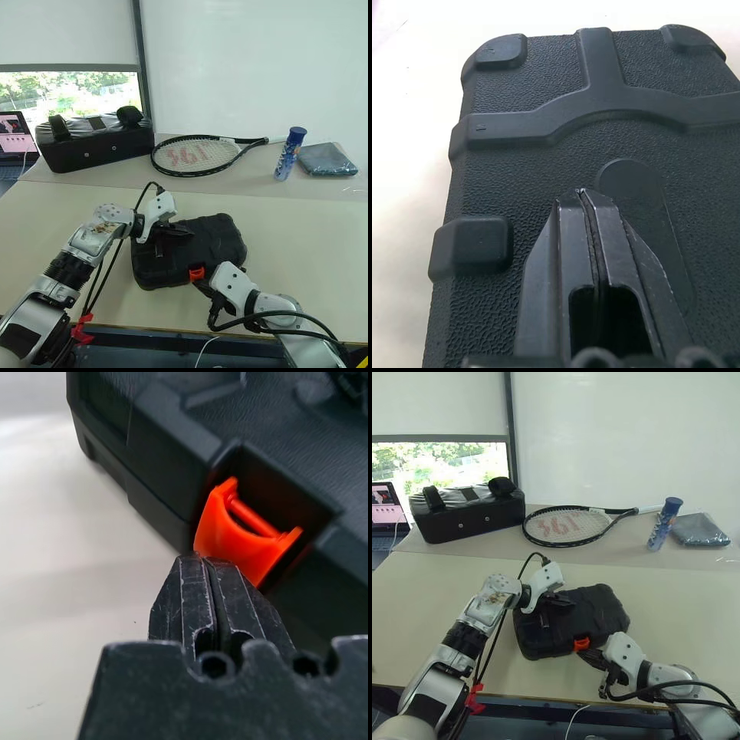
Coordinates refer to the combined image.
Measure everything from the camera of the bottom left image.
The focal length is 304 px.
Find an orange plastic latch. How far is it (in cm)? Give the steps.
Location: (241, 529)
Opposite edges: (205, 506), (277, 562)
Size in pixels = √((277 − 205)² + (562 − 506)²) = 91 px
True size ≈ 2.7 cm
Depth = focal length × true size / size in pixels = 304 × 2.7 / 91 = 9.0 cm
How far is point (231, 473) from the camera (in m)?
0.095
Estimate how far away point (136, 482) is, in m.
0.121
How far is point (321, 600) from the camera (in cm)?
8.3
